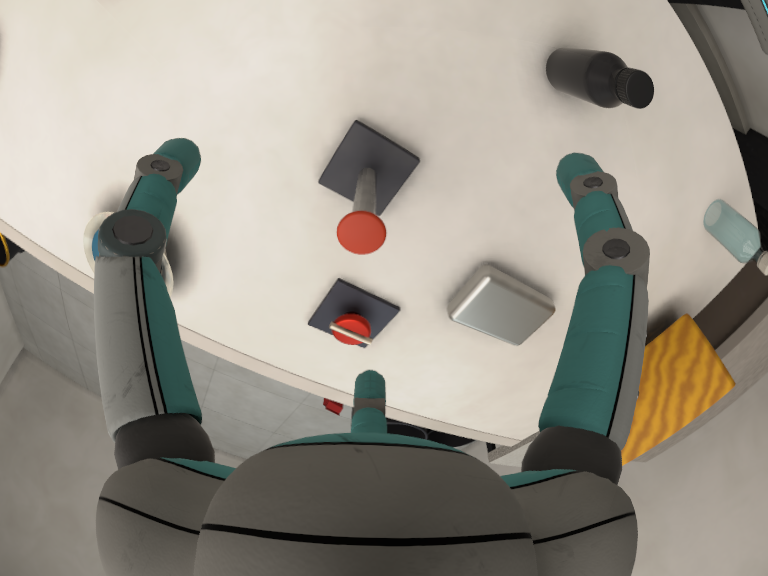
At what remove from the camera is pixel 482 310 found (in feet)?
1.36

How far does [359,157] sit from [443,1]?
0.17m

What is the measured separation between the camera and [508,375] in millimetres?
565

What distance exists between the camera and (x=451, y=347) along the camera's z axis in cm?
50.8

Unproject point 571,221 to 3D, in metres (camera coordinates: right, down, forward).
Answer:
(0.232, -0.082, 0.362)

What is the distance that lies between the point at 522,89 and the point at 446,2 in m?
0.11

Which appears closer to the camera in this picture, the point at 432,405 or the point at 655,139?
the point at 655,139

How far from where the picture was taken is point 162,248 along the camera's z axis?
0.08 meters

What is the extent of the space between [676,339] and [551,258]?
0.980 feet

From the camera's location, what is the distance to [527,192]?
34.1 cm

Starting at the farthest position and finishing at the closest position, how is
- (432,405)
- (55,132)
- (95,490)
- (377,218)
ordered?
(95,490) > (432,405) > (55,132) > (377,218)

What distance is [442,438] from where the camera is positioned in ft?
5.50

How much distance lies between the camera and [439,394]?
23.54 inches

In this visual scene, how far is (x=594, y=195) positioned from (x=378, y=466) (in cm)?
11.6

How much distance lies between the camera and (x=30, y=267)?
1280 mm

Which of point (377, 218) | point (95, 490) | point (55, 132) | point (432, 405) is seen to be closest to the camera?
point (377, 218)

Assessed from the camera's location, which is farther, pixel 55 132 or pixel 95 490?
pixel 95 490

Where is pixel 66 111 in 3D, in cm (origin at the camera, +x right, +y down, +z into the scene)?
(-40.3, -22.4, 23.9)

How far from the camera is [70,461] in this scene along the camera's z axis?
1.69 metres

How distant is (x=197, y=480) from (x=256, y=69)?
0.33 m

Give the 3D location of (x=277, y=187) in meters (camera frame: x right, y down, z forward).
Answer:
(-0.116, -0.109, 0.337)

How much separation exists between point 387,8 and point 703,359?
646 mm

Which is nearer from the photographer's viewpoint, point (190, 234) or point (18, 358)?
point (190, 234)
